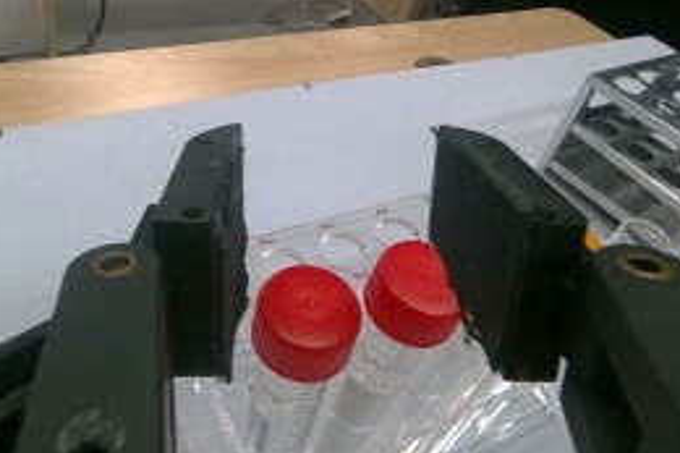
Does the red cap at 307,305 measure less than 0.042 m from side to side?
yes
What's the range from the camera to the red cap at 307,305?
Roughly 11.0 cm.
